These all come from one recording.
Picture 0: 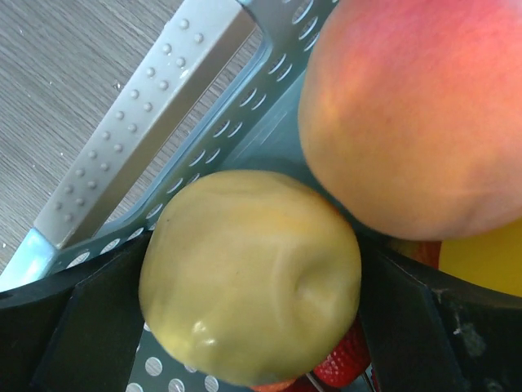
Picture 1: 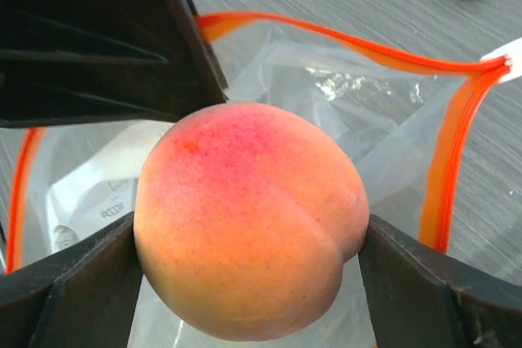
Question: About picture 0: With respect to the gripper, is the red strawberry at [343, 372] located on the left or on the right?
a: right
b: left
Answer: a

